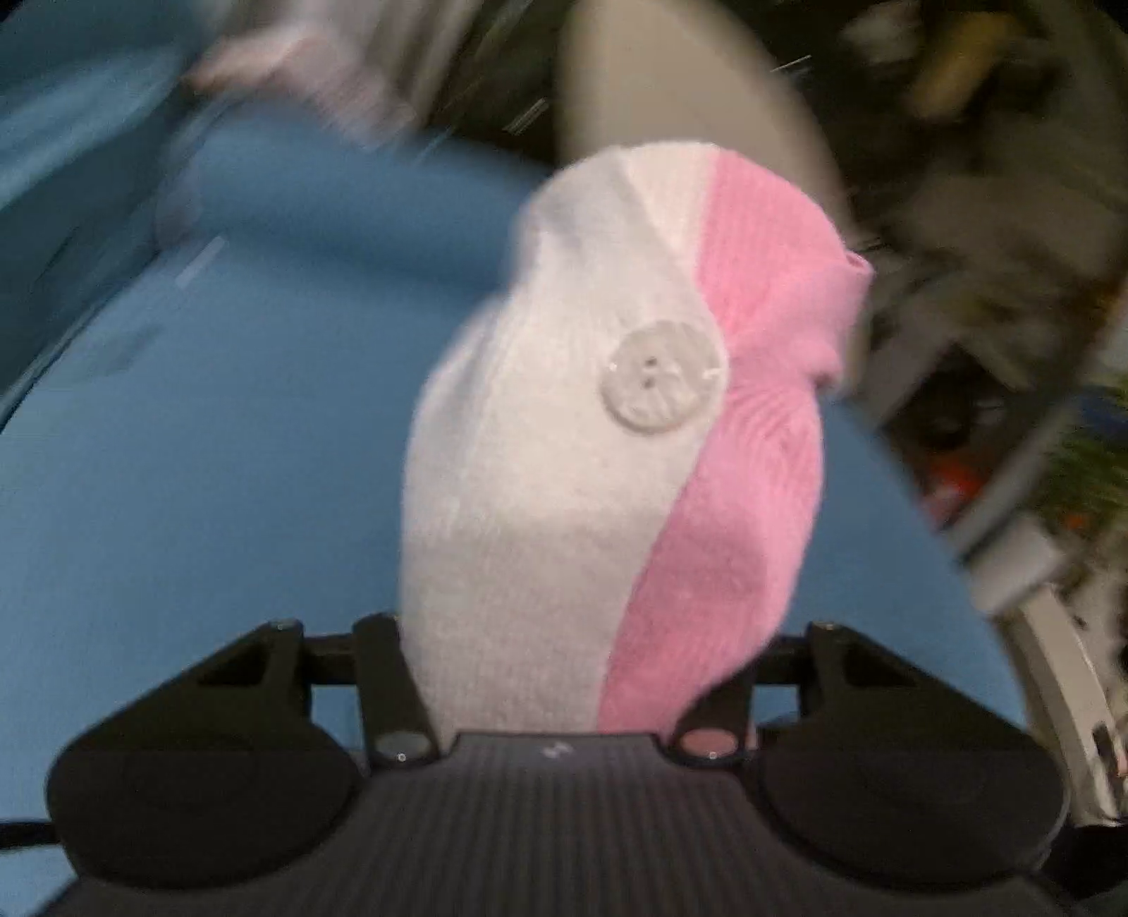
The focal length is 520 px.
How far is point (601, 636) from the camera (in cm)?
7.7
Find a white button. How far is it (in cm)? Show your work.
Position in the image: (660, 396)
Edges: (630, 428), (691, 325)
Span in the image = sqrt((691 - 630)**2 + (428 - 325)**2) = 120 px
True span ~ 1.8 cm
Distance from the camera = focal length * true span / span in the image = 520 * 1.8 / 120 = 7.8 cm
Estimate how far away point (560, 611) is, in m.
0.08
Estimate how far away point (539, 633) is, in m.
0.08
